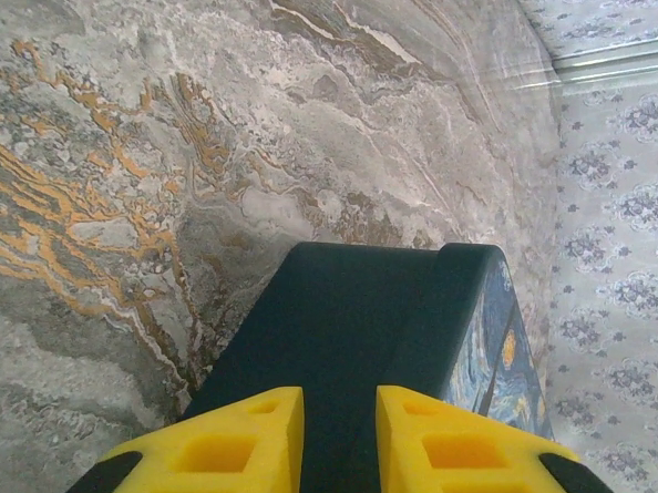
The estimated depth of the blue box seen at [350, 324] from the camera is 5.1 inches.
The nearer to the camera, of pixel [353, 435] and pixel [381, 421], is pixel [381, 421].
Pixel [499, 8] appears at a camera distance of 13.5 inches.
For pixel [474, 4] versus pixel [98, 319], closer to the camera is pixel [98, 319].
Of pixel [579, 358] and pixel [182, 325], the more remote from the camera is pixel [579, 358].
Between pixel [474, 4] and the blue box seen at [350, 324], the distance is 10.8 inches.
